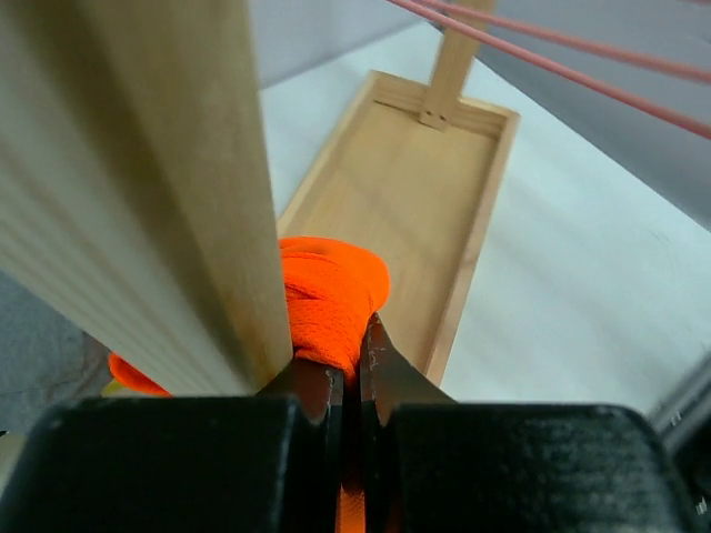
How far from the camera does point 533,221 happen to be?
59.9 cm

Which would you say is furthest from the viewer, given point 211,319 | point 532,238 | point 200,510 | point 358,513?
point 532,238

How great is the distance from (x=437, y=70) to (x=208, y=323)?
2.067 ft

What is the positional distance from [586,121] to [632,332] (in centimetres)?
39.2

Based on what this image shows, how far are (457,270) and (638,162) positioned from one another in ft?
1.296

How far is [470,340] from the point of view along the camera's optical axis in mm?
510

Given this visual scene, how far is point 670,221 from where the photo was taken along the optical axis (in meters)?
0.602

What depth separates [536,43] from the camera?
74.5cm

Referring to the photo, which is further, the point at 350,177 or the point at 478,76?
the point at 478,76

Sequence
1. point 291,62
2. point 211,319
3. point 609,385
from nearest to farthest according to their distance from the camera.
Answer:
point 211,319, point 609,385, point 291,62

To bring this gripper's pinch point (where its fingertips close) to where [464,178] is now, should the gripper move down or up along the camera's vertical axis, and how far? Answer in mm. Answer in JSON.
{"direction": "up", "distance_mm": 145}

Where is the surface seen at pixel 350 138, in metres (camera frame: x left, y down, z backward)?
(0.011, -0.191, -0.644)

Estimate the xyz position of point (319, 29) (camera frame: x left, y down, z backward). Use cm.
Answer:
(6.5, -39.7, -72.0)

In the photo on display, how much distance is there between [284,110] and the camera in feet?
2.366

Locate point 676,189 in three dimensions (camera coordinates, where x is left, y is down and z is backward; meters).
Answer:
(-0.491, -0.118, -0.658)

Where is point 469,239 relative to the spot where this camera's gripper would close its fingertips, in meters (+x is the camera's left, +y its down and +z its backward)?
(-0.141, -0.052, -0.390)

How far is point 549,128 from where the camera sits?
694 mm

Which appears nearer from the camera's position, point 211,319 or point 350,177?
point 211,319

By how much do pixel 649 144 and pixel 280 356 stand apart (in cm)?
77.4

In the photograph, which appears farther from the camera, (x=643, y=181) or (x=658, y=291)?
(x=643, y=181)

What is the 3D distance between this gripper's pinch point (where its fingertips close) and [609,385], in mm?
456

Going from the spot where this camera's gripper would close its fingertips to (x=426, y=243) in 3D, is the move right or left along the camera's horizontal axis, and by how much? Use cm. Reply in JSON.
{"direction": "right", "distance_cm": 9.1}

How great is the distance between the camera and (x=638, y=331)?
51.8 cm

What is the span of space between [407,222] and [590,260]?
0.814 ft

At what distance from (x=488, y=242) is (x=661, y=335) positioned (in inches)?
9.22

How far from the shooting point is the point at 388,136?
0.671 m

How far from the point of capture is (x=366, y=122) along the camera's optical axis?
0.678 m
